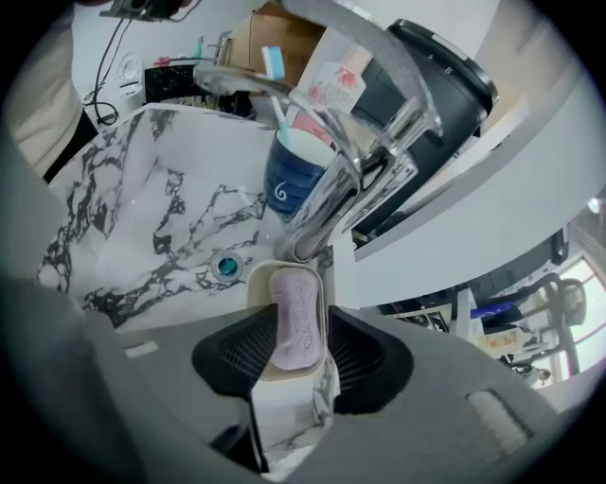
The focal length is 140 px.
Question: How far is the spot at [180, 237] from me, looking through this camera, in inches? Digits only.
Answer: 9.1

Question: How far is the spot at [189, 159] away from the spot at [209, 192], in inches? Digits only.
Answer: 3.8

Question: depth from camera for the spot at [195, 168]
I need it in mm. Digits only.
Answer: 282

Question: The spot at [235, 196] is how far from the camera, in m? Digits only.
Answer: 0.325

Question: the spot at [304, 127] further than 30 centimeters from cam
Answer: No

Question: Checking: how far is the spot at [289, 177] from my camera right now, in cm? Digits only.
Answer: 14.1

